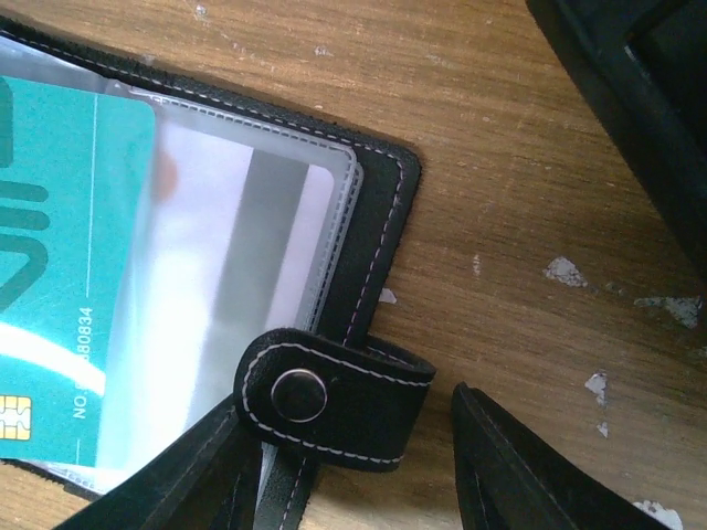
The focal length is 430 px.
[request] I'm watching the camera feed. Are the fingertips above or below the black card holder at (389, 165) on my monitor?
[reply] Below
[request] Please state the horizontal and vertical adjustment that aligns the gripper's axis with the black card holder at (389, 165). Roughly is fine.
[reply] Right: 1 centimetre, up: 5 centimetres
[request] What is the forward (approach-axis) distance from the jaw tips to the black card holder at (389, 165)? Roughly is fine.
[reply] 2 centimetres
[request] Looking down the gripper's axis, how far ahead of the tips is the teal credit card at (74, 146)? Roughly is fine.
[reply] 2 centimetres
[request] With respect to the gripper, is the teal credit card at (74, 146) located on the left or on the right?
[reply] Left
